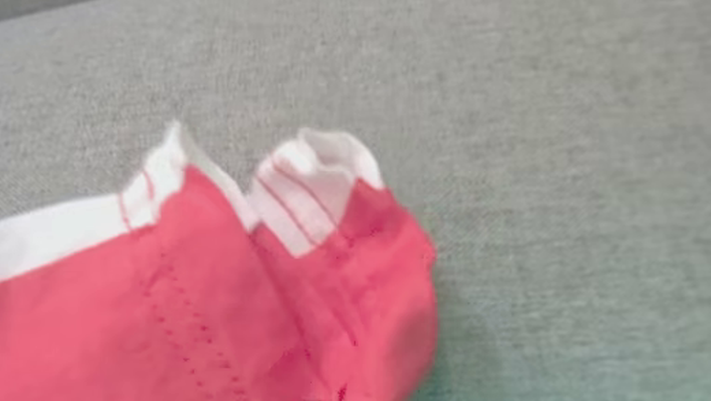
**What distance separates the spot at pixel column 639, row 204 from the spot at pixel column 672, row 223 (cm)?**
0.6 cm

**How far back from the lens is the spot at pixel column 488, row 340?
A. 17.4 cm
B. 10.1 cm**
B. 10.1 cm

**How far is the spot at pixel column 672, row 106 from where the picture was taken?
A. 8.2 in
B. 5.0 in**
B. 5.0 in

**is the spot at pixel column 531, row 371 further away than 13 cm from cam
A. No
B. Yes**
A. No

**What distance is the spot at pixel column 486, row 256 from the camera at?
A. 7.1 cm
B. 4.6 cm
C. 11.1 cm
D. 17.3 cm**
C. 11.1 cm

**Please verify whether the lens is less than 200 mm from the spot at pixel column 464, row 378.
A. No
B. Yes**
B. Yes

